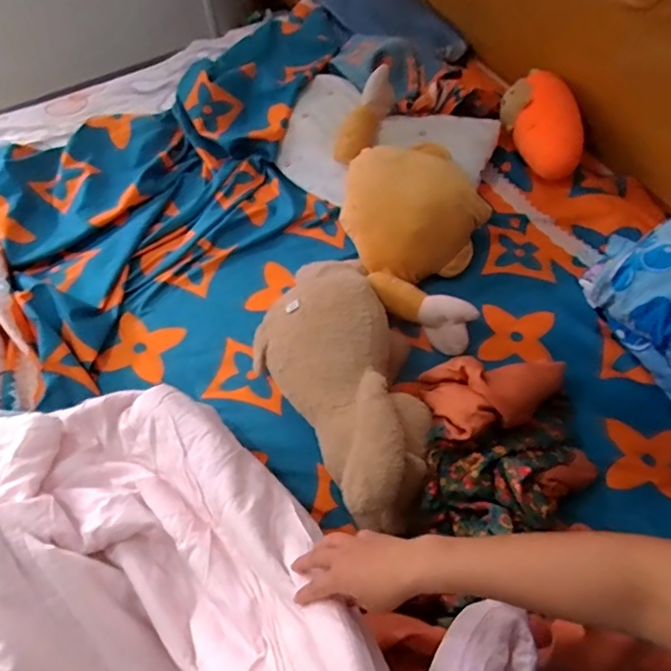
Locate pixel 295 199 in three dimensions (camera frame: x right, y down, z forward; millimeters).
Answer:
(-90, -313, 1257)

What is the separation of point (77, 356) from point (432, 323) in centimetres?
66.6

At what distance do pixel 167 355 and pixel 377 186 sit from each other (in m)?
0.526

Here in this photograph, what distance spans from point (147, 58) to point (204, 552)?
2.020 metres

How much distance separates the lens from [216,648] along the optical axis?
63.5 cm

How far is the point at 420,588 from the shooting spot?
0.471 meters

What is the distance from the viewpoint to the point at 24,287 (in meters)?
1.063

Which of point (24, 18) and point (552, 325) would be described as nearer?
point (552, 325)

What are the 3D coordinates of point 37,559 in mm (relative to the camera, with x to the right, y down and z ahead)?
(-361, 272, 664)

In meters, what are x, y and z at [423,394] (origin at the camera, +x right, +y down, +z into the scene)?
(0.147, 0.099, 0.900)

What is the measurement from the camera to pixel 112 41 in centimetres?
208.1

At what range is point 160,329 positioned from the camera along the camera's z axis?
1.091 m

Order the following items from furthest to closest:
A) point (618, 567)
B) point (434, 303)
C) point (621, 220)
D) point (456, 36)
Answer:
point (456, 36) → point (621, 220) → point (434, 303) → point (618, 567)

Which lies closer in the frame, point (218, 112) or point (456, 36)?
point (218, 112)

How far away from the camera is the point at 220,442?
765mm

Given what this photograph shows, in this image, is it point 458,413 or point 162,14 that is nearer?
point 458,413

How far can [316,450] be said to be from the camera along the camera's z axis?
92.7 centimetres

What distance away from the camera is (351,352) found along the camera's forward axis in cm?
88.3

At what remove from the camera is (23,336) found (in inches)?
40.01

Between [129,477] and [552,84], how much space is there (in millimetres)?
1169

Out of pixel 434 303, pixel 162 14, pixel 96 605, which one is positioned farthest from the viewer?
pixel 162 14

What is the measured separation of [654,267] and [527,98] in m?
0.623

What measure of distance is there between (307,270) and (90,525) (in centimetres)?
61.0
